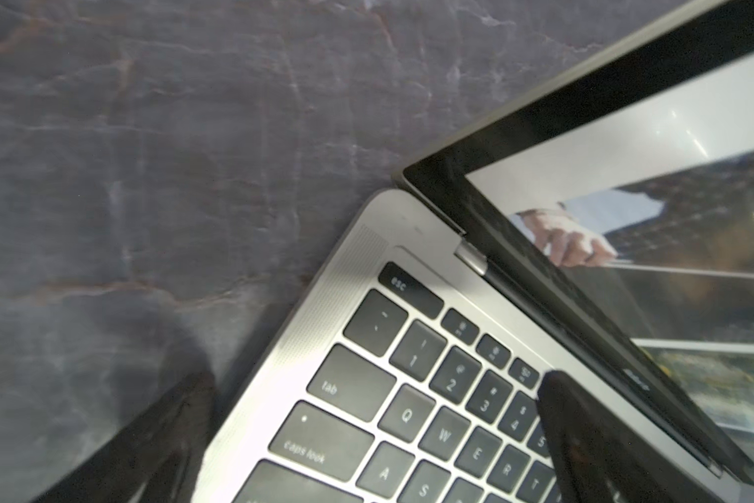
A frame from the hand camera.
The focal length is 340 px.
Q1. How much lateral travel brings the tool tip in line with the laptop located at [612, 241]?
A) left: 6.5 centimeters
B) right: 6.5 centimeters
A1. B)

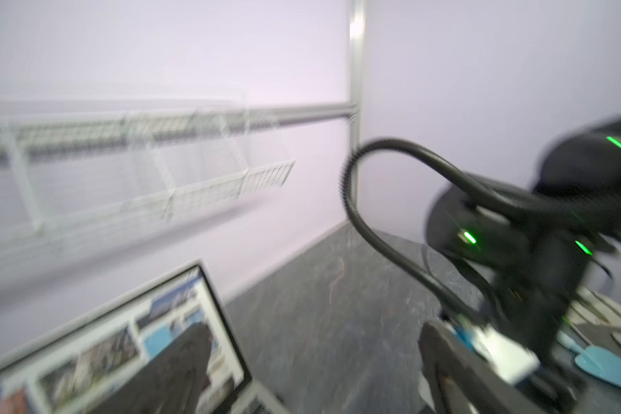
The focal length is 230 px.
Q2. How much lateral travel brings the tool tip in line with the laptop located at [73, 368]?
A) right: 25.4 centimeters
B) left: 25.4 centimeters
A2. B)

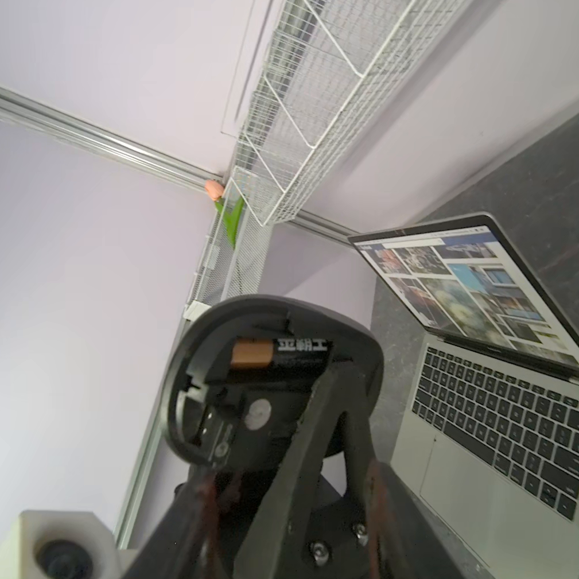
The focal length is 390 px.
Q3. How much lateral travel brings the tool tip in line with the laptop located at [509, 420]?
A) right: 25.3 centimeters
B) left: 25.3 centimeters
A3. A)

